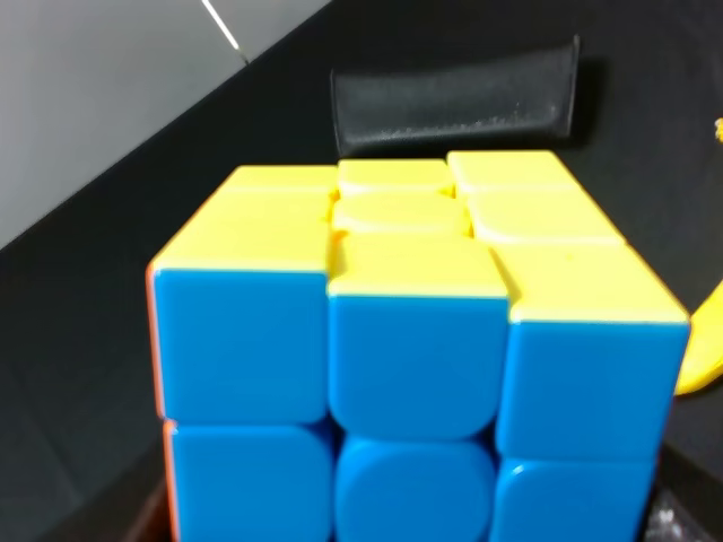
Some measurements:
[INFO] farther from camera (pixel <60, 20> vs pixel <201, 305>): Pixel <60, 20>.
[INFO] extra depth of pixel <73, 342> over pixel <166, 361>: 18 in.
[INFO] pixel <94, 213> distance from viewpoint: 23 in.
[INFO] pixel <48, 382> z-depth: 21 in.
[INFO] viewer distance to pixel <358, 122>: 19 in.
